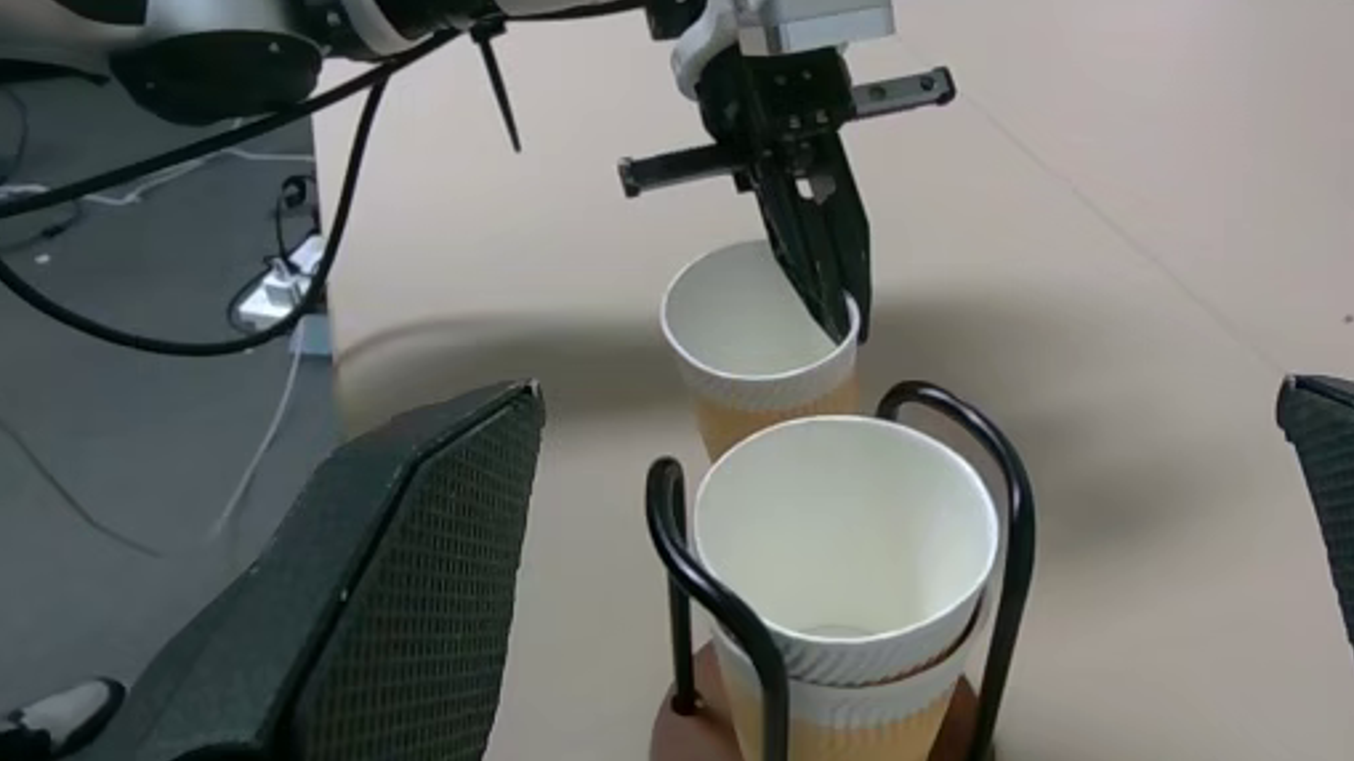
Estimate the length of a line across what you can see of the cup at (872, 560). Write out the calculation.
True span ≈ 7.0 cm
Edge pixels: (770, 429), (945, 654)
Span in the image = √((945 - 770)² + (654 - 429)²) = 285 px
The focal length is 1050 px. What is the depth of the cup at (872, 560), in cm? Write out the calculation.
Distance from the camera = focal length · true span / span in the image = 1050 · 7.0 / 285 = 25.8 cm
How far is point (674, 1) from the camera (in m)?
0.38
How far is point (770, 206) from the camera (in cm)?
36.2
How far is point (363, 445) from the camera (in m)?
0.08
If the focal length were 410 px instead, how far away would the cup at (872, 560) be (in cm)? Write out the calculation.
Distance from the camera = focal length · true span / span in the image = 410 · 7.0 / 285 = 10.1 cm
